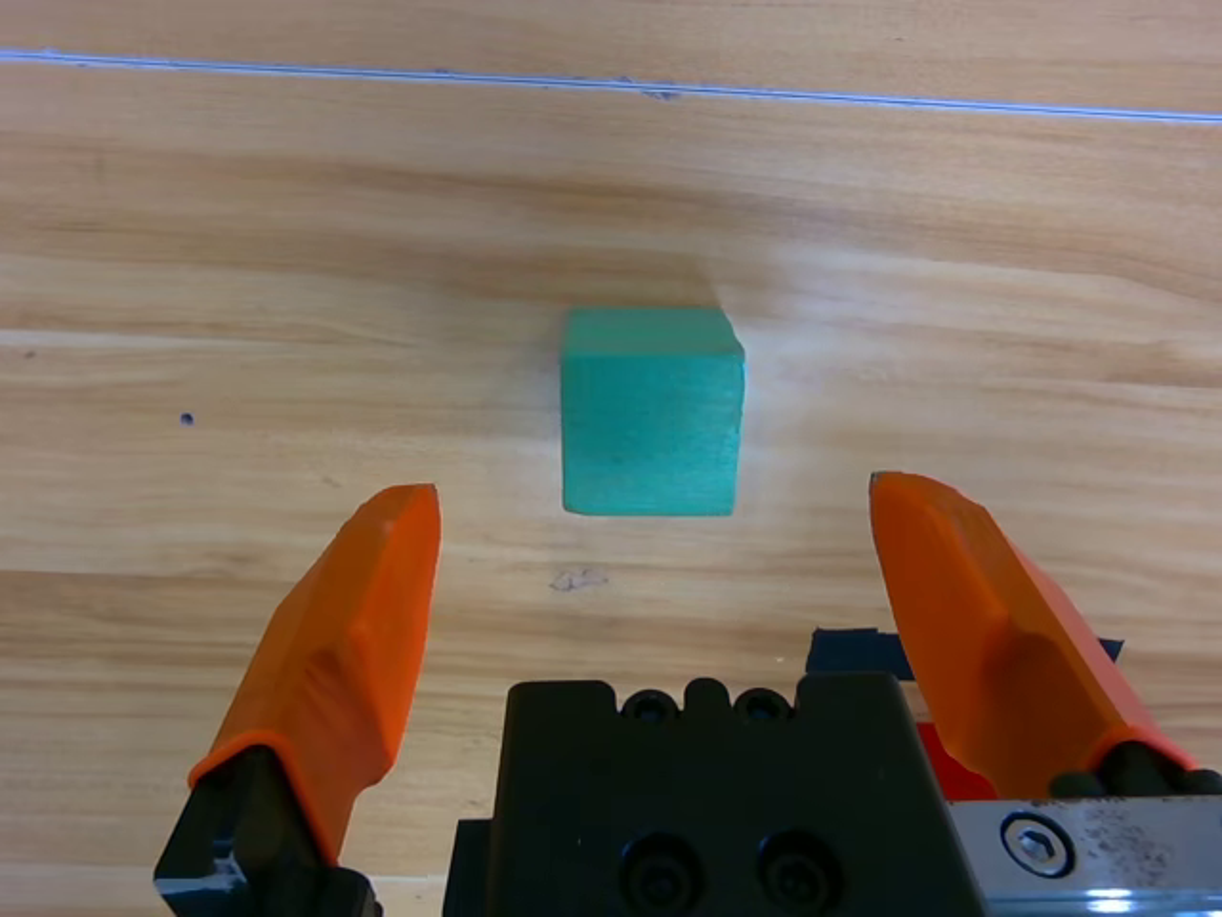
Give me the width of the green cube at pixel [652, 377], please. Roughly 1.5 inches.
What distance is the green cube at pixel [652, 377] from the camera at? Roughly 6.4 inches.
